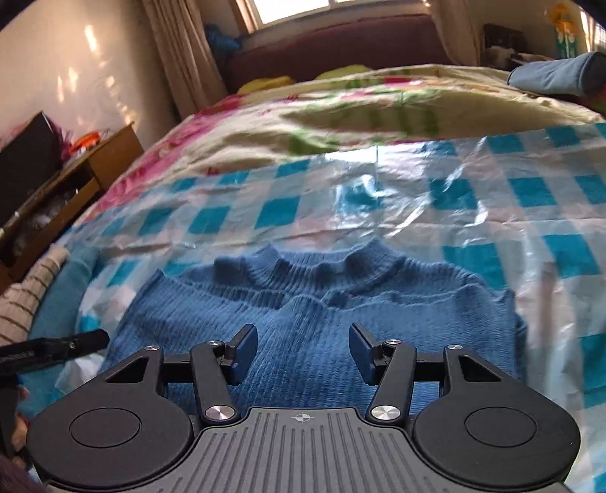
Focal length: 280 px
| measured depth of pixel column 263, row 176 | 43.7 centimeters |
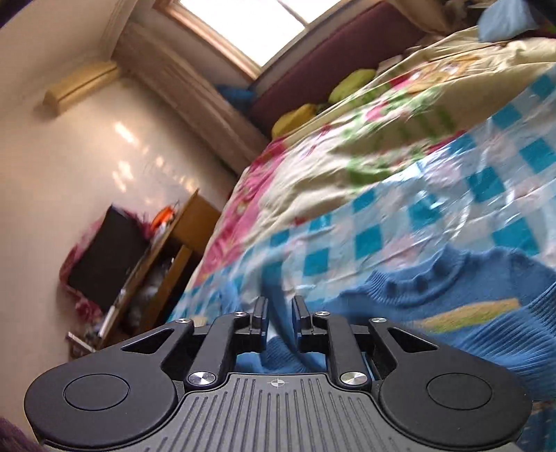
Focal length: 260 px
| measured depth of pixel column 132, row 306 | 119.2 centimeters |
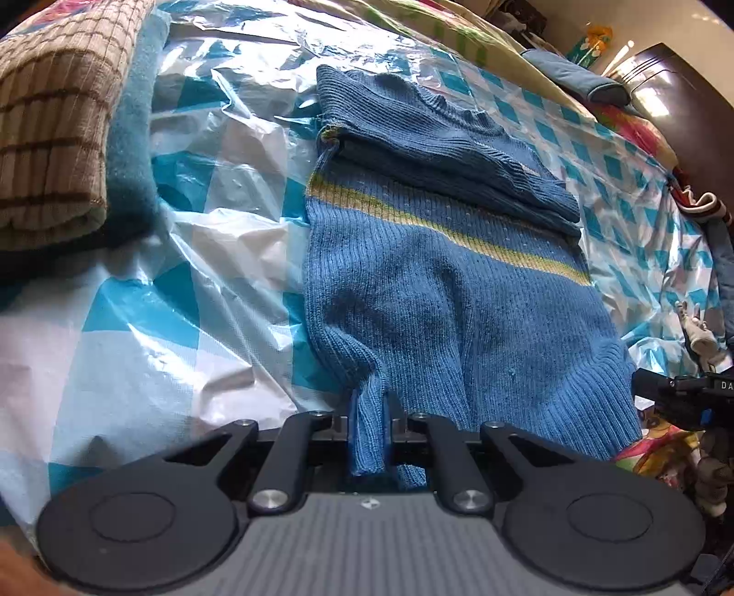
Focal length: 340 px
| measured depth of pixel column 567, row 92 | 74.3 centimeters |
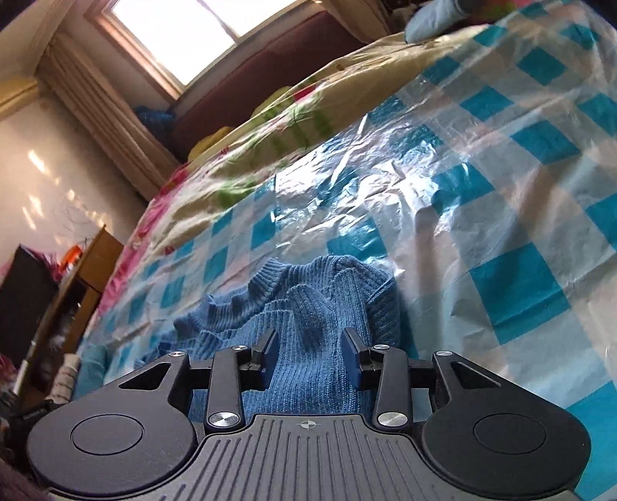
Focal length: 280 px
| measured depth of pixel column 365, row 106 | 41.2 centimeters |
